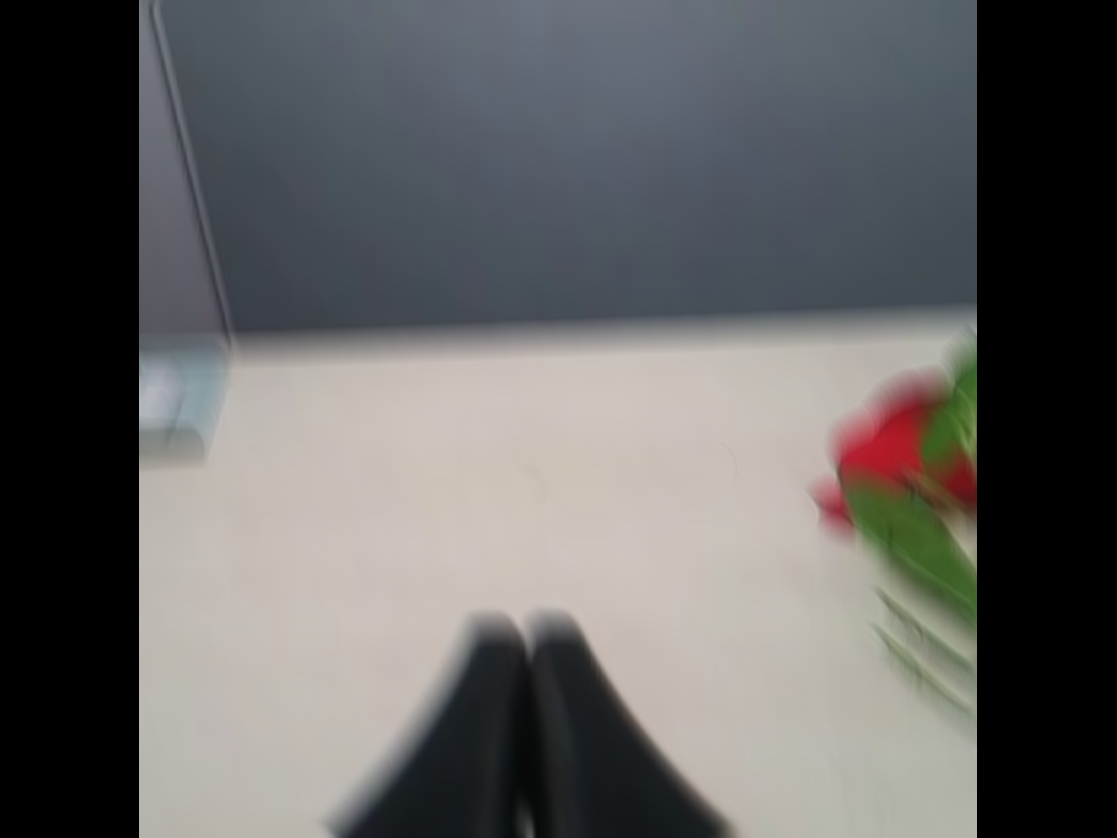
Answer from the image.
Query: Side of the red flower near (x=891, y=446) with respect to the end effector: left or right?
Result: right
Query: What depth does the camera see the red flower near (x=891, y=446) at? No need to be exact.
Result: roughly 464 millimetres
